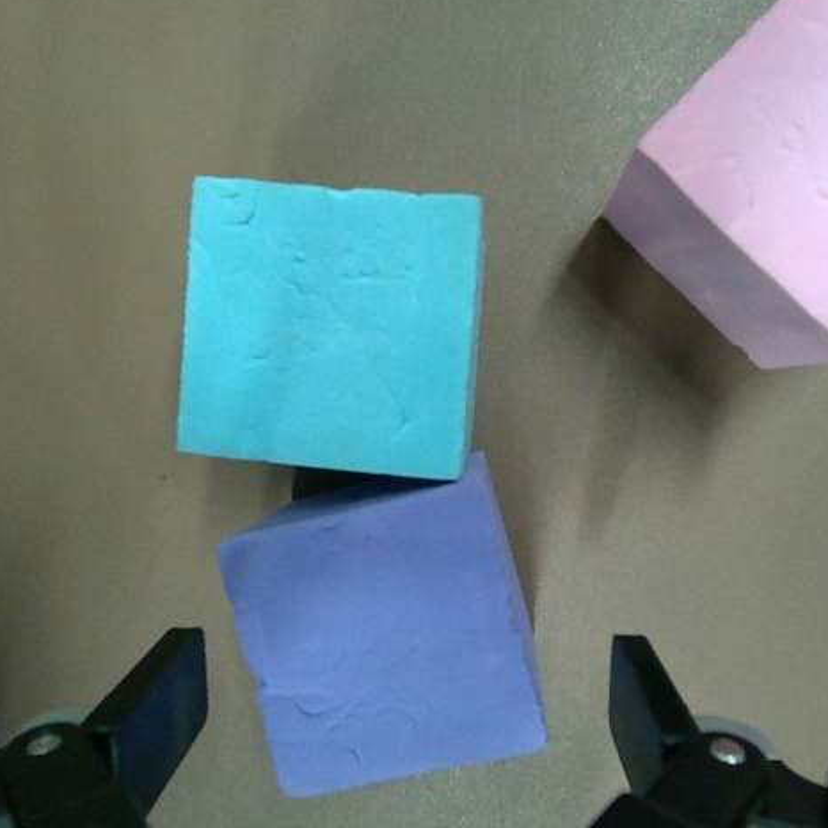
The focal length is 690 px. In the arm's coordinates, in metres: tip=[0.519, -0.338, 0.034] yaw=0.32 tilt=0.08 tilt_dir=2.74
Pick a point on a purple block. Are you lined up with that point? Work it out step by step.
Purple block: pixel (382, 619)
Spot straight below the gripper: (410, 669)
Offset right in the image ~ -0.004 m
Offset up in the image ~ 0.018 m
Image right, in the arm's axes = (cos(yaw), sin(yaw)) = (cos(0.32), sin(0.32)) = (0.949, 0.315)
Image up, in the arm's axes = (-sin(yaw), cos(yaw)) = (-0.315, 0.949)
Move = offset right * image right + offset up * image up = -0.004 * (0.949, 0.315) + 0.018 * (-0.315, 0.949) = (-0.009, 0.016) m
Target = tip + move = (0.519, -0.338) + (-0.009, 0.016) = (0.510, -0.322) m
Distance to move = sqrt((-0.009)**2 + 0.016**2) = 0.018 m
Lined up (within 0.02 m)? 0.018 < 0.02, so yes
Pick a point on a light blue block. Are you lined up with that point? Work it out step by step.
Light blue block: pixel (331, 331)
Spot straight below the gripper: (410, 669)
Offset right in the image ~ -0.013 m
Offset up in the image ~ 0.079 m
Image right, in the arm's axes = (cos(yaw), sin(yaw)) = (cos(0.32), sin(0.32)) = (0.949, 0.315)
Image up, in the arm's axes = (-sin(yaw), cos(yaw)) = (-0.315, 0.949)
Move = offset right * image right + offset up * image up = -0.013 * (0.949, 0.315) + 0.079 * (-0.315, 0.949) = (-0.037, 0.071) m
Target = tip + move = (0.519, -0.338) + (-0.037, 0.071) = (0.482, -0.267) m
Distance to move = sqrt((-0.037)**2 + 0.071**2) = 0.080 m
Lined up (within 0.02 m)? 0.080 >= 0.02, so no
